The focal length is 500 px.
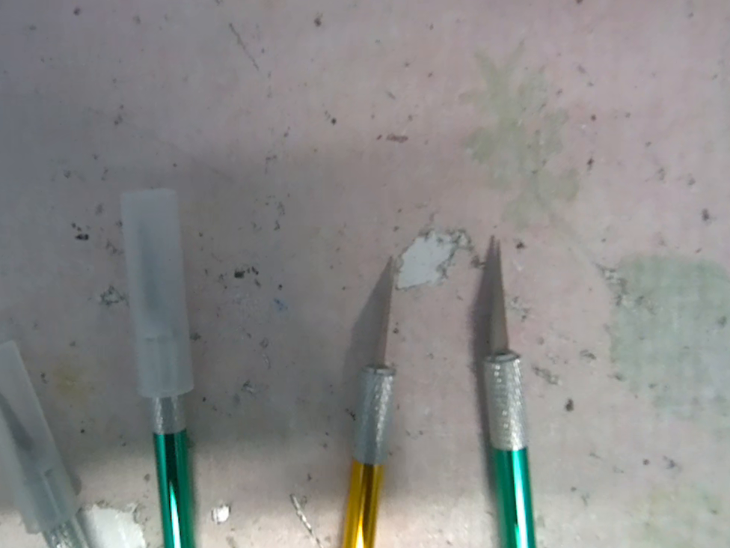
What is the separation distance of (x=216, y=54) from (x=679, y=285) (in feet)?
0.362

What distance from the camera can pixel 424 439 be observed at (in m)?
0.120

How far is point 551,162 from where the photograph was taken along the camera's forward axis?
119mm

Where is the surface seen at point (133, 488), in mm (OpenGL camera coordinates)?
(-55, -48, -108)

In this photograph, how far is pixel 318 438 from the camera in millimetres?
115

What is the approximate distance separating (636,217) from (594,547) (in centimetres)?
7.4

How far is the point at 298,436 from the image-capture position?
0.114m

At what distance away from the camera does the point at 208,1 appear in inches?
4.05

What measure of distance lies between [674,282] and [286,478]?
9.6 centimetres

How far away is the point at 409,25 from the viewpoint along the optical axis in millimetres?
111

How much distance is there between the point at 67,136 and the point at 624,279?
0.406 ft

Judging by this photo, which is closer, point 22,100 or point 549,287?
point 22,100

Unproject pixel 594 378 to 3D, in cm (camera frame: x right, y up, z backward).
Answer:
(5.1, -2.4, -12.6)

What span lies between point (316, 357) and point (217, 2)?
7.1 cm

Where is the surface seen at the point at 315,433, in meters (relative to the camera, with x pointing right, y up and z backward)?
(-0.012, -0.035, -0.115)

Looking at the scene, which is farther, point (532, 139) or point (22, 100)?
point (532, 139)

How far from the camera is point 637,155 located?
0.122 meters

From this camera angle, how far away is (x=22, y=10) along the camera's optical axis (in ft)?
0.315

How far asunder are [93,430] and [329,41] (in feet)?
0.310

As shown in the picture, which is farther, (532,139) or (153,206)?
(532,139)

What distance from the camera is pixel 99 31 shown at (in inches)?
3.90
